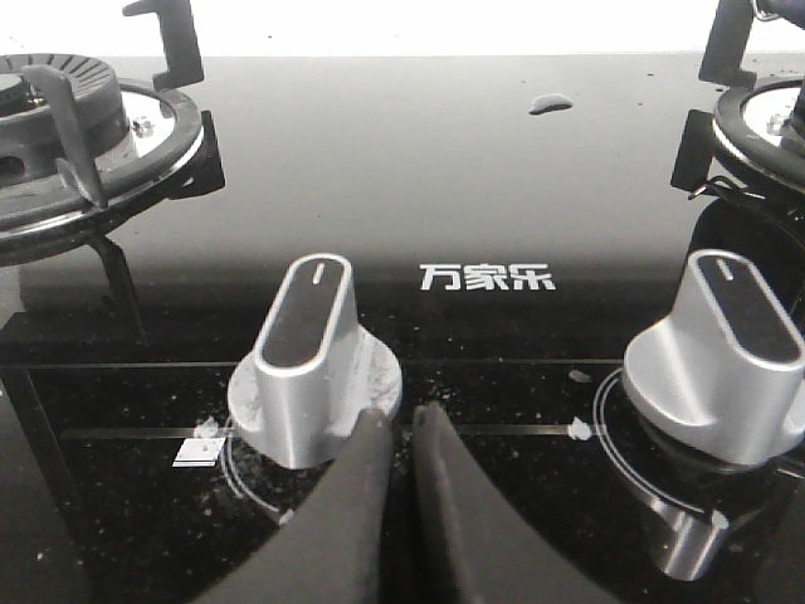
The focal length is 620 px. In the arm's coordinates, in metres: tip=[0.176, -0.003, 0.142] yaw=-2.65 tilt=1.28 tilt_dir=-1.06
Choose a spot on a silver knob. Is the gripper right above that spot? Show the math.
Silver knob: pixel (308, 360)
Where the gripper would land: (401, 453)
Gap right in the picture: about -0.018 m
Gap up in the picture: about 0.017 m
Picture right, in the arm's axes = (cos(yaw), sin(yaw)) = (cos(-2.65), sin(-2.65)) = (-0.882, -0.472)
Picture up, in the arm's axes = (-sin(yaw), cos(yaw)) = (0.472, -0.882)
Move = gap right * picture right + gap up * picture up = -0.018 * (-0.882, -0.472) + 0.017 * (0.472, -0.882) = (0.024, -0.006) m
Target = tip + move = (0.176, -0.003) + (0.024, -0.006) = (0.200, -0.009) m
Length of the move = sqrt(0.024^2 + (-0.006)^2) = 0.025 m
Lined up (within 0.02 m)? 0.025 >= 0.02, so no
